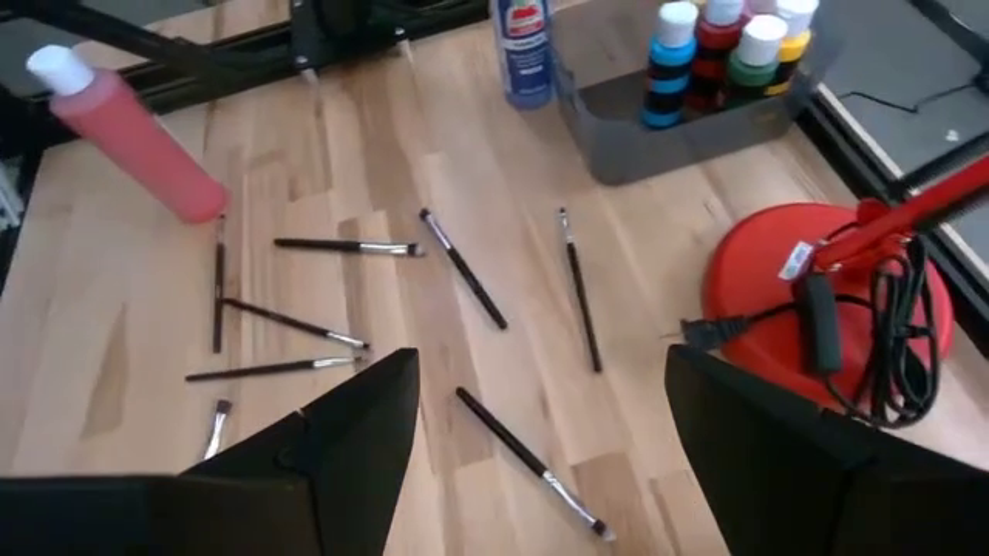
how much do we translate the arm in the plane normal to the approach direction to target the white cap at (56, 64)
0.317 m to the left and 0.074 m up
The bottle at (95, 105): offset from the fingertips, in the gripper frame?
0.302 m to the left, 0.047 m up and 0.275 m forward
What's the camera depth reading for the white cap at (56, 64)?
0.337 m
